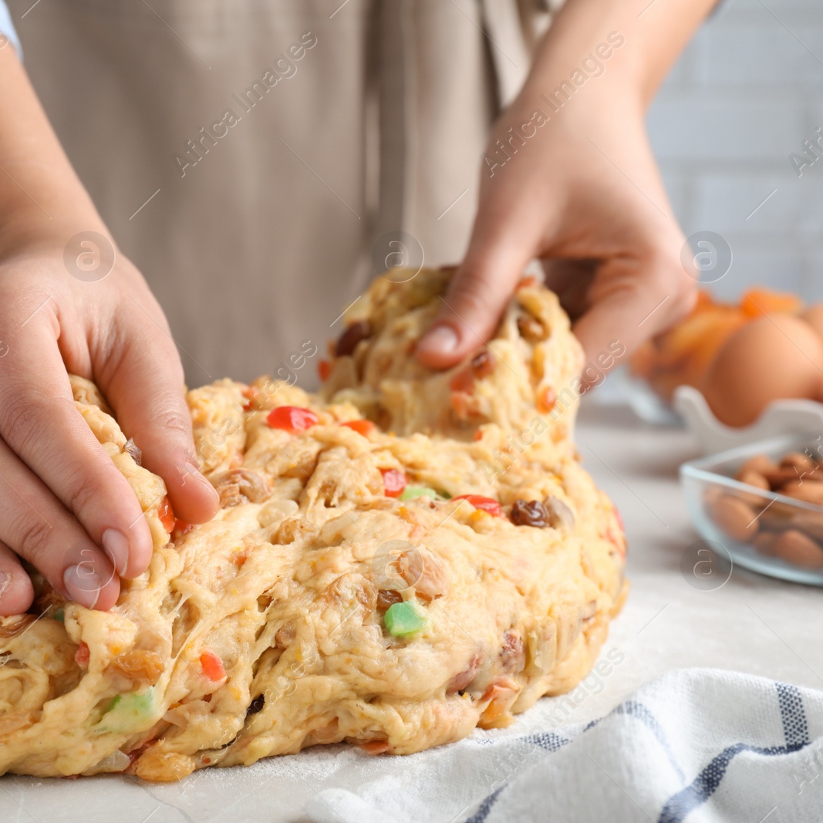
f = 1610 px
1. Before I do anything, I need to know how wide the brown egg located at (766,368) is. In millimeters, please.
Just about 37 millimeters.
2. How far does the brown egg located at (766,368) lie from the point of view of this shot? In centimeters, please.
Close to 74.2 centimeters.
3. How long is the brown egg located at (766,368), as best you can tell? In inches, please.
It's about 2.3 inches long.
